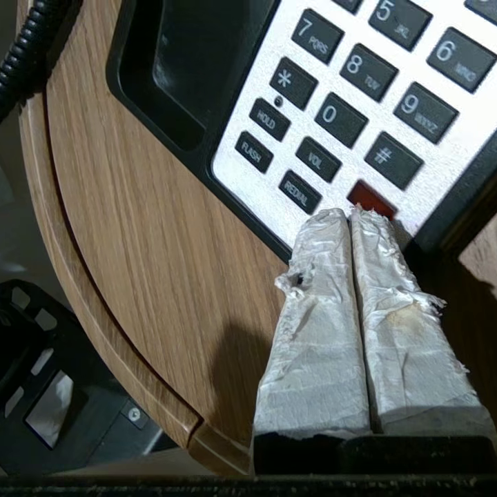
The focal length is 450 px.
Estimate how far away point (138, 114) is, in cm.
18.1
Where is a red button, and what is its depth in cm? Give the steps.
Pixel: (364, 195)
Opposite edges: (352, 188), (389, 218)
Apparent size = sqrt((389 - 352)^2 + (218 - 188)^2) = 48 px
Actual size ≈ 1.4 cm
Distance from the camera = focal length * actual size / apparent size = 450 * 1.4 / 48 = 13.1 cm
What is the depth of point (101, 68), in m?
0.224
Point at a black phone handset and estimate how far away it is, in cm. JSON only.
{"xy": [26, 66], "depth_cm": 24.3}
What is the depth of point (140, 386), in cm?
23.2
